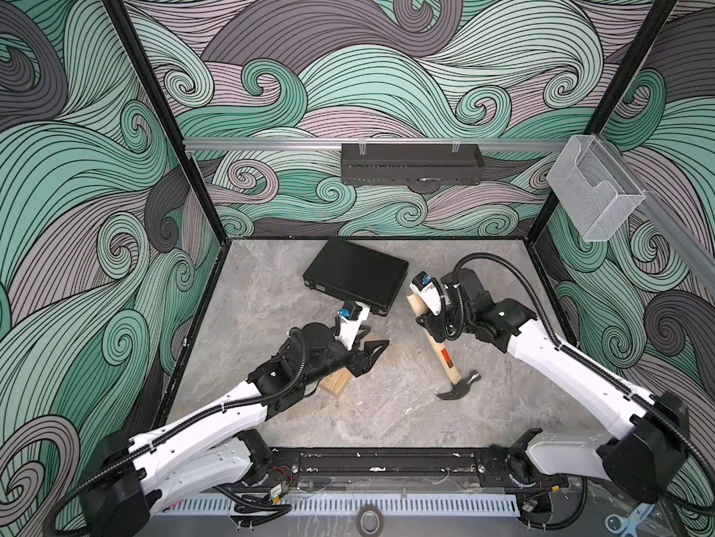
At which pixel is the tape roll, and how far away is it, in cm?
(369, 517), 68.8 cm
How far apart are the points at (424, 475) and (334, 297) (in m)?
0.543
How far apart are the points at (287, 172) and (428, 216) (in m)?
0.529
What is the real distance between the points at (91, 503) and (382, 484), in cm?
54.1
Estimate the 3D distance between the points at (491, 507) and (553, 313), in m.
0.587
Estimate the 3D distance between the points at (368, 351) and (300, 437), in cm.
33.9
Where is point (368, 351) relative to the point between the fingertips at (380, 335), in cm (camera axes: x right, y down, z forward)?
-2.7, 1.4, -8.2
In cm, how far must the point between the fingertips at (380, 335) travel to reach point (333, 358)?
14.1
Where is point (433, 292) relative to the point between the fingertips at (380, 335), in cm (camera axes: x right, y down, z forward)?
11.2, -9.9, -3.0
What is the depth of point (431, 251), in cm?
119.9
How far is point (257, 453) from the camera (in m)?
0.639
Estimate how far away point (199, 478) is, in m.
0.533
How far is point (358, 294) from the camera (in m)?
1.000
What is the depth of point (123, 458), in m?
0.406
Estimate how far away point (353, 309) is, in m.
0.617
